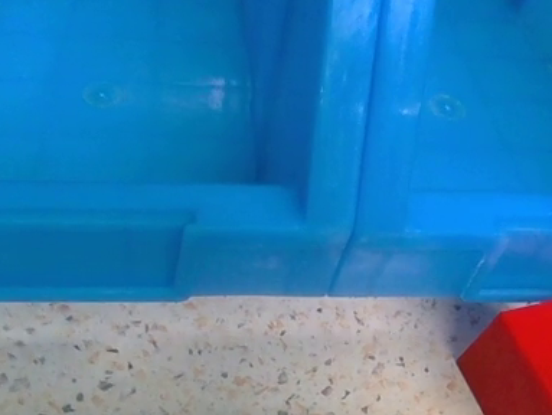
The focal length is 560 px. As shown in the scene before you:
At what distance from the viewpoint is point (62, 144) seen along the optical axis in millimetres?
217

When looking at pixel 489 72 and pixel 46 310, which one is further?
pixel 489 72

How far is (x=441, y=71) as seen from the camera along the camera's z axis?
0.29m

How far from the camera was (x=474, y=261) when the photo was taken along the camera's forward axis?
0.16 m

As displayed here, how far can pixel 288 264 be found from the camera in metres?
0.15

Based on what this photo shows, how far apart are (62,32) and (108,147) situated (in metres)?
0.08

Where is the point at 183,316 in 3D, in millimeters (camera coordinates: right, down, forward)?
(-30, 36, 179)

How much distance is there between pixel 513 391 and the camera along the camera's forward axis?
15.8 centimetres

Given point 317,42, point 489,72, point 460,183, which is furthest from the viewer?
point 489,72

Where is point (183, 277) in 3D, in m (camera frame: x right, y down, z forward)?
(-0.026, 0.019, 0.153)

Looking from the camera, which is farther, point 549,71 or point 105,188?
point 549,71

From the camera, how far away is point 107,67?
251 mm

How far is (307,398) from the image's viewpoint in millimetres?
166

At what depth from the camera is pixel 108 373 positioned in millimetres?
162

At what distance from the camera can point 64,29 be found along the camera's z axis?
0.873ft

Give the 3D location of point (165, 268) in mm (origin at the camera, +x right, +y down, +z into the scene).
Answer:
(-30, 17, 149)

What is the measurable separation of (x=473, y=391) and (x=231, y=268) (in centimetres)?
8.8

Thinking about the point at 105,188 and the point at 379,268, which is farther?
the point at 379,268

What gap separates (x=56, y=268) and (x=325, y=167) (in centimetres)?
7.4

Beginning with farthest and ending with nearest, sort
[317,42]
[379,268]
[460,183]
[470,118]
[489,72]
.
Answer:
[489,72] > [470,118] > [460,183] > [379,268] > [317,42]

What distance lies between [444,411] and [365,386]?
2.5 centimetres

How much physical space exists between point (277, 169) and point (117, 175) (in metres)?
0.07
